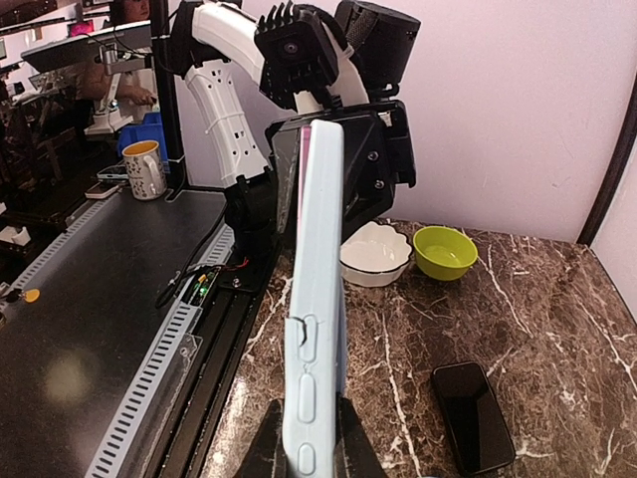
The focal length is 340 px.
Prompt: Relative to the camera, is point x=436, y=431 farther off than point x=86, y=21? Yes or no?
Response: no

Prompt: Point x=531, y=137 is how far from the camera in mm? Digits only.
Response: 583

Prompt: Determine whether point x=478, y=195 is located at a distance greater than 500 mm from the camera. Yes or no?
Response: yes

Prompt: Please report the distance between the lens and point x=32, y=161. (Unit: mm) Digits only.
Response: 2557

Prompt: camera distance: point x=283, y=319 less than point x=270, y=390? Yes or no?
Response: no

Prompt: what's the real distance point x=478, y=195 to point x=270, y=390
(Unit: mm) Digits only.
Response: 584

